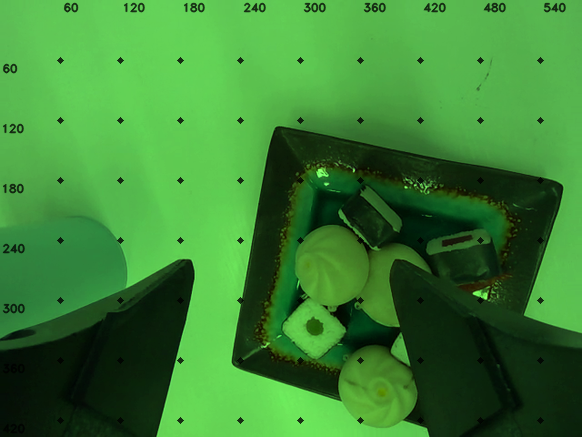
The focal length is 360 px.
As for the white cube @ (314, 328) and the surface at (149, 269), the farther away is the surface at (149, 269).
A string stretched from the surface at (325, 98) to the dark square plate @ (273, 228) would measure 112 mm.
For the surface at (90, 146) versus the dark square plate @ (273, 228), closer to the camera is the dark square plate @ (273, 228).
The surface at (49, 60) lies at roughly 340 mm from the camera.
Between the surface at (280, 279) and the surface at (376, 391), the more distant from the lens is the surface at (280, 279).
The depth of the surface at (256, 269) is 293 mm.
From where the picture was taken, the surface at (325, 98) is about 286 mm away.
